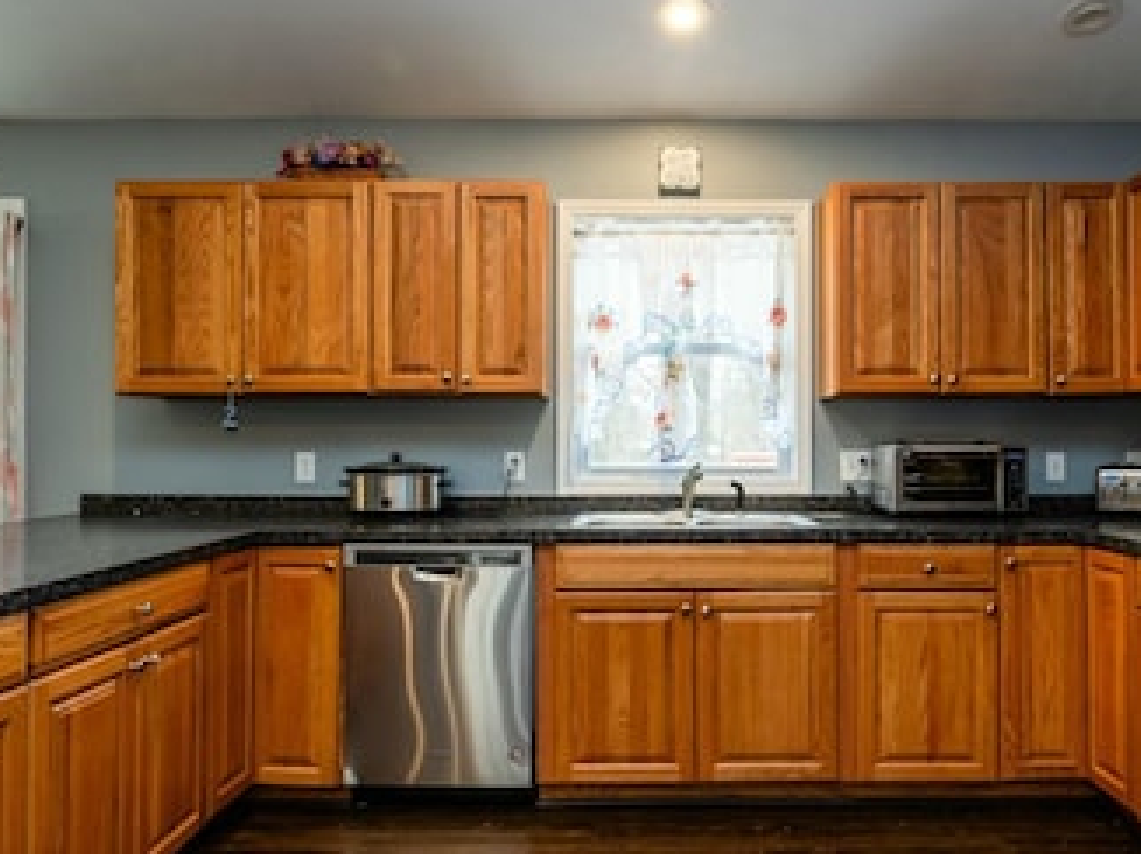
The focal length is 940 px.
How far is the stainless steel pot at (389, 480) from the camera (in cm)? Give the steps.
Edges: (344, 482), (446, 482)
Actual size ≈ 37.3 cm
Size in pixels = 446 - 344 = 102 px
Depth = focal length * actual size / size in pixels = 940 * 37.3 / 102 = 343.7 cm
